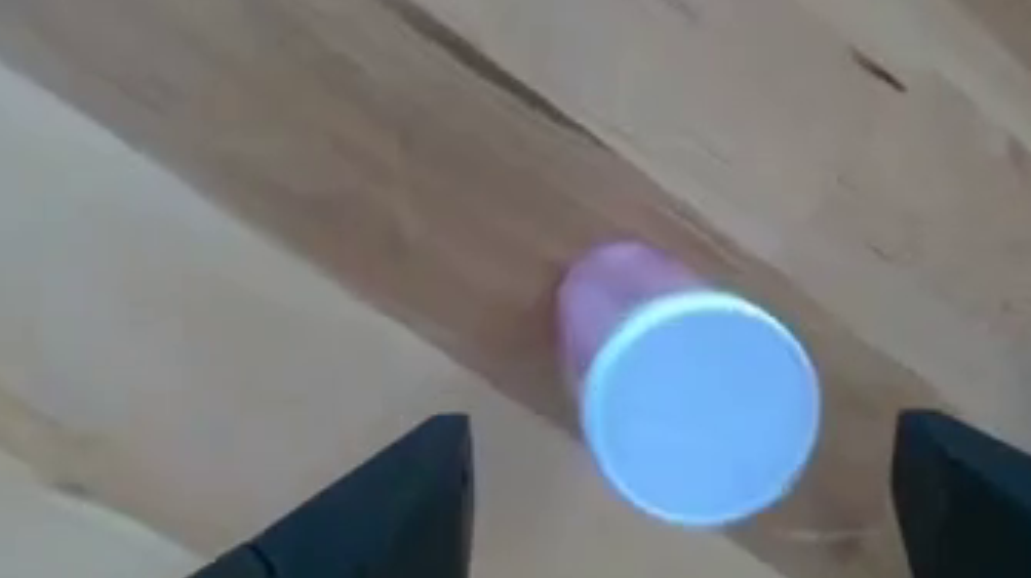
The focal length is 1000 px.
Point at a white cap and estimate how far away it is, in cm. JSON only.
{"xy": [684, 401], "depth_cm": 11.0}
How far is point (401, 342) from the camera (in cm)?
16.6
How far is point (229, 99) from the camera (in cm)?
15.5
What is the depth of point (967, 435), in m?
0.098
